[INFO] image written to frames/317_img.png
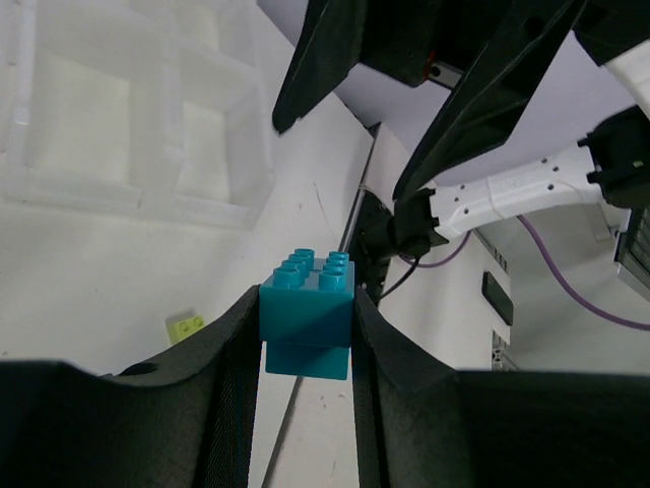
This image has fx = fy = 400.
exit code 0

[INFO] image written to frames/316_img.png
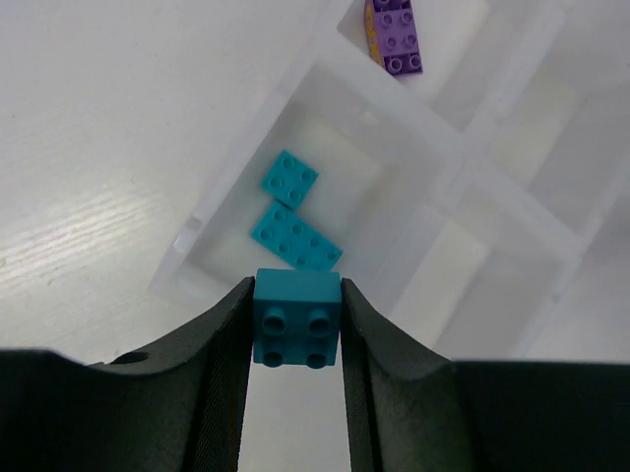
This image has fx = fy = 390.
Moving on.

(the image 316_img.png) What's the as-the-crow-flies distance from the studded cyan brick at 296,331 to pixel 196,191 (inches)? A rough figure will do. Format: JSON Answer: {"estimate_in": 7}
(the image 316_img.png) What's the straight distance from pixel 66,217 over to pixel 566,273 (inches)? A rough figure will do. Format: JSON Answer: {"estimate_in": 14}
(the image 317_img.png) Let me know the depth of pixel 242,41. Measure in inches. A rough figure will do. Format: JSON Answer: {"estimate_in": 20}
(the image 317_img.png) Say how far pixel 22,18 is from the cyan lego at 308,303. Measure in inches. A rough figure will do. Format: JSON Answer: {"estimate_in": 14}
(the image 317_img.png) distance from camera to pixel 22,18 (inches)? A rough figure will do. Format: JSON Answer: {"estimate_in": 12}
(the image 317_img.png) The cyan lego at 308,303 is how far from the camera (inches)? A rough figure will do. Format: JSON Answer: {"estimate_in": 5}
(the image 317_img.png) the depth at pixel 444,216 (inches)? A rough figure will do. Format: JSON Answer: {"estimate_in": 21}
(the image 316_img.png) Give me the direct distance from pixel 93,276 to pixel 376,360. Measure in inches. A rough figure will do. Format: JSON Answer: {"estimate_in": 10}
